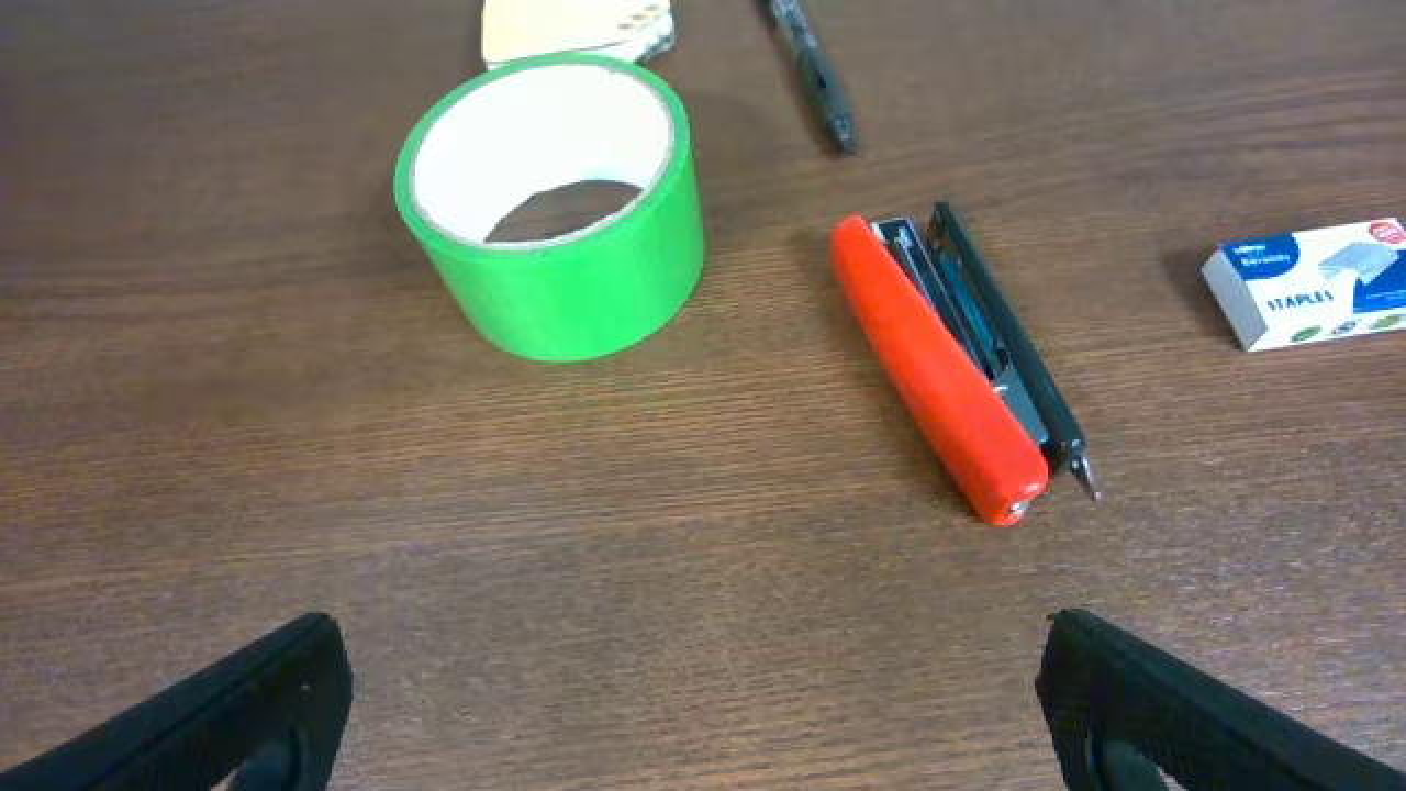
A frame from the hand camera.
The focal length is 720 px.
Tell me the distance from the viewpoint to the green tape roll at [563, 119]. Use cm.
Approximately 24.6 centimeters.
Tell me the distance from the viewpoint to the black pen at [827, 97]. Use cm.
Approximately 27.5 centimeters.
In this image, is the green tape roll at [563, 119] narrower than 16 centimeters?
Yes.
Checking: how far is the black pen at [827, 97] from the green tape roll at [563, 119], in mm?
Approximately 102 millimeters.
